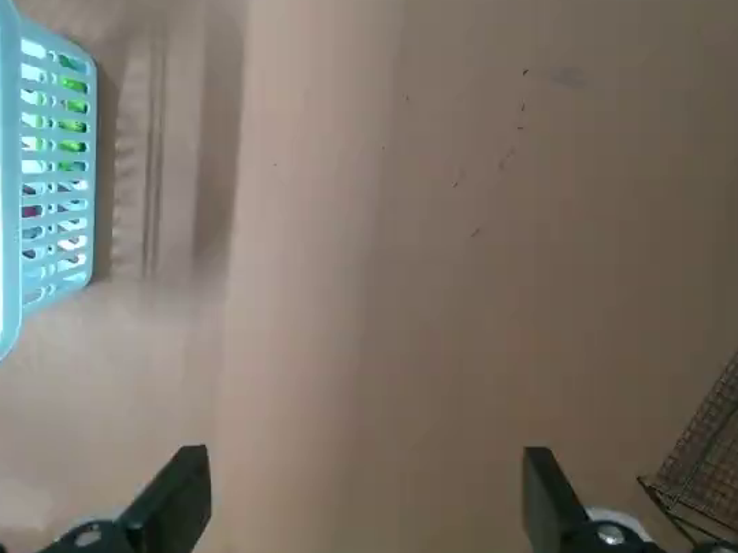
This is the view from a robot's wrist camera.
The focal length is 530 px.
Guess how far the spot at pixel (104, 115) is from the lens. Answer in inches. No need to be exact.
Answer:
22 inches
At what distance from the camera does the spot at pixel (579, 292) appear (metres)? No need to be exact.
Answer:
0.57 metres
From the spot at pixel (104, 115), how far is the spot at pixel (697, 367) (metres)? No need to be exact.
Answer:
0.70 metres
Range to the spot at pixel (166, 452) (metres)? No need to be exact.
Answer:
0.64 metres
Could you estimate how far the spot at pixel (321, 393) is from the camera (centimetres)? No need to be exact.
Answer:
61 centimetres
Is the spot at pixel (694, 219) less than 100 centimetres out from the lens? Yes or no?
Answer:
yes
